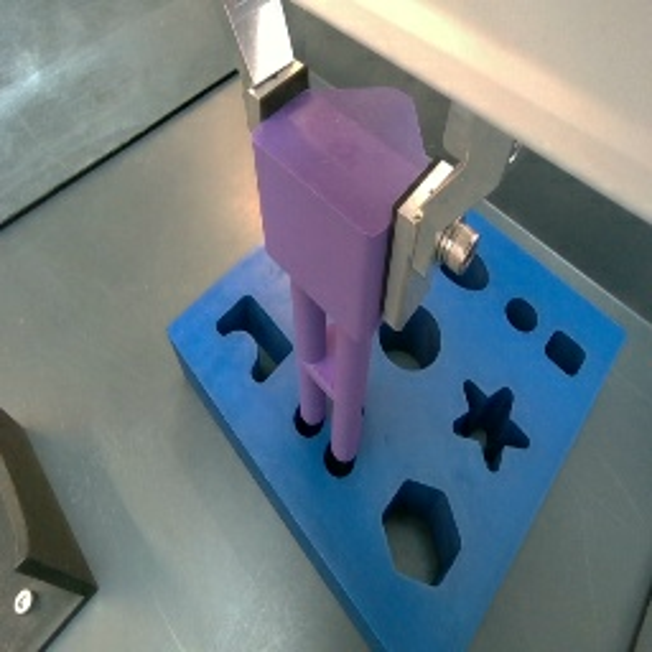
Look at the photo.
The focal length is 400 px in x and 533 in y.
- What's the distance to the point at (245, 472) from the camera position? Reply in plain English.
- I'd estimate 28.0 cm.
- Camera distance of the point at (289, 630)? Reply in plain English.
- Approximately 23.8 cm.
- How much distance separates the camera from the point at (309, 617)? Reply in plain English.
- Around 24.1 cm.
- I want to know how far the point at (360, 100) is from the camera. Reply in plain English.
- The camera is 14.0 cm from the point at (360, 100).
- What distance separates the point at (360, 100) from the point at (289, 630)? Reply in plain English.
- Looks like 22.4 cm.
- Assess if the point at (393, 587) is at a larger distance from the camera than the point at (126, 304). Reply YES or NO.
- NO
